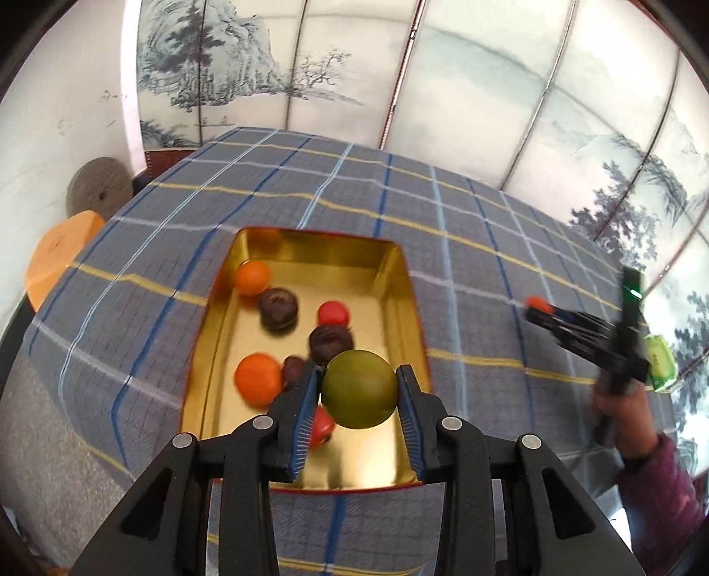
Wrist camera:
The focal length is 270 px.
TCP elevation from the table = 10 cm.
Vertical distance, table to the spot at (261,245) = 3 cm.
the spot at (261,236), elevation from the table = 4 cm.
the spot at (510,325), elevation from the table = 0 cm.
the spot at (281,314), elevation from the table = 2 cm.
